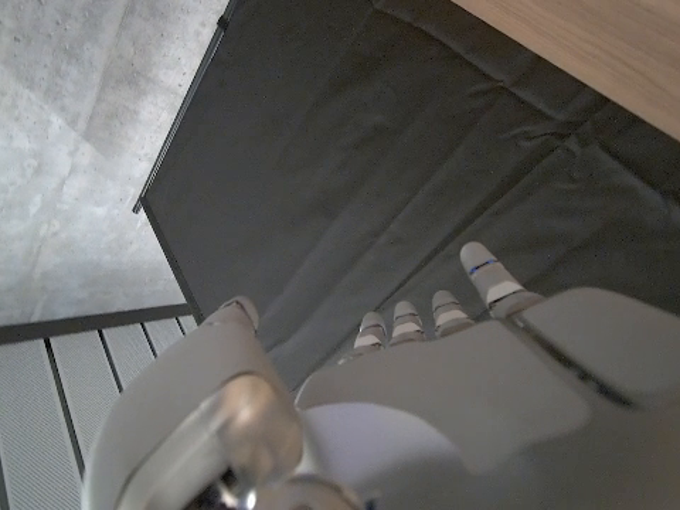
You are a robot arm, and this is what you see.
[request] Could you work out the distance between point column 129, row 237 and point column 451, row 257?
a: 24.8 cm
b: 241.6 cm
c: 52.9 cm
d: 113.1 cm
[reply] d
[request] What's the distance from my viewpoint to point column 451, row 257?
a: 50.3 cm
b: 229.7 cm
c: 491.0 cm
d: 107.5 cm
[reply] a
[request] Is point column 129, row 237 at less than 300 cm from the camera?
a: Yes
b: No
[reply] a
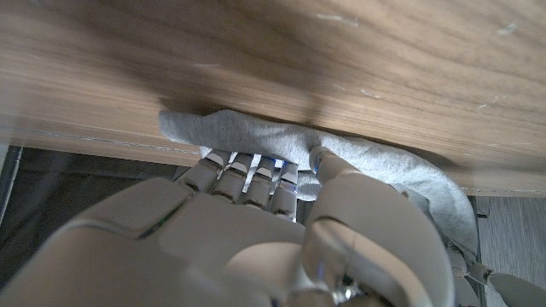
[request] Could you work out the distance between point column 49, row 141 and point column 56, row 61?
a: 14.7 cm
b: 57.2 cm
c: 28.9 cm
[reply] c
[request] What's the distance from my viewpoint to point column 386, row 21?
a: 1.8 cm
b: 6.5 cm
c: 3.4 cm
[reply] b
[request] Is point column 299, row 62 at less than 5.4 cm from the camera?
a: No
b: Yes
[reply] a
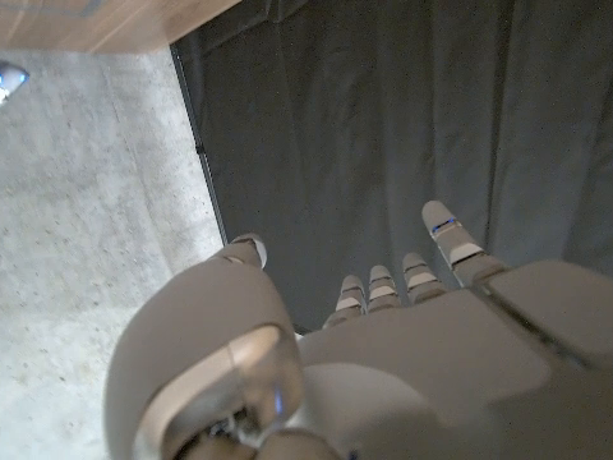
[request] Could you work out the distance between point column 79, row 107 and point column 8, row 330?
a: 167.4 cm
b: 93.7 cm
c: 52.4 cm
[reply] c
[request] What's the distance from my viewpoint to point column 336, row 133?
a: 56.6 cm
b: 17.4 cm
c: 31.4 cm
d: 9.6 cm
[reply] a
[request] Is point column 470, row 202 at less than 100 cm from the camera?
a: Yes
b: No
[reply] a
